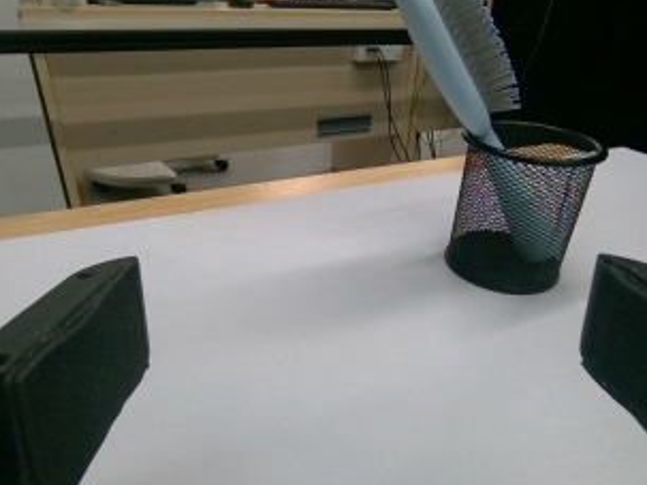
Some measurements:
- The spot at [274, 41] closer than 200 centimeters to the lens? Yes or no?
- Yes.
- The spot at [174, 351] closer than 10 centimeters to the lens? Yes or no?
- No.
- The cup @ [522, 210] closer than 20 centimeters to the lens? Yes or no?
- No.
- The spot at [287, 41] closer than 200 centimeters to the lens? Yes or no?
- Yes.
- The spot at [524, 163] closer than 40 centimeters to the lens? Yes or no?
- Yes.
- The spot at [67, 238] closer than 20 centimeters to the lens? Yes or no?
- No.
